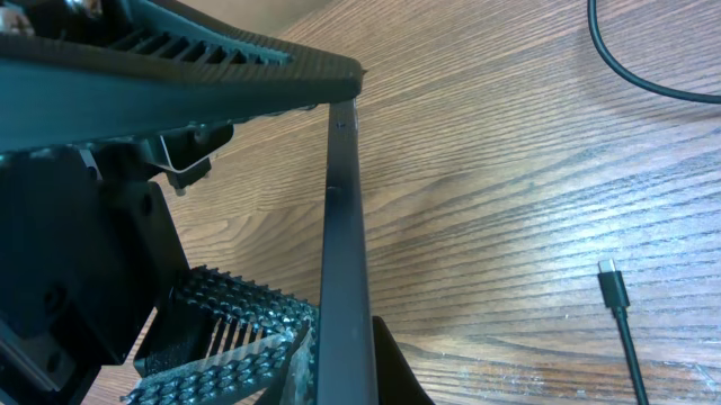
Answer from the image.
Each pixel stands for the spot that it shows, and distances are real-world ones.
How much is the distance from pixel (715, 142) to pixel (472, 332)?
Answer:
That's roughly 180 mm.
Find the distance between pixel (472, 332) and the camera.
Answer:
About 248 mm from the camera.
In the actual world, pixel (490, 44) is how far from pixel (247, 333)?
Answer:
It's about 286 mm.
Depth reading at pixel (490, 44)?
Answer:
Roughly 301 mm.
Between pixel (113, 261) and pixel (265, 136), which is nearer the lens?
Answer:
That would be pixel (113, 261).
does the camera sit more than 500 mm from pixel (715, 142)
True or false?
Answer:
false
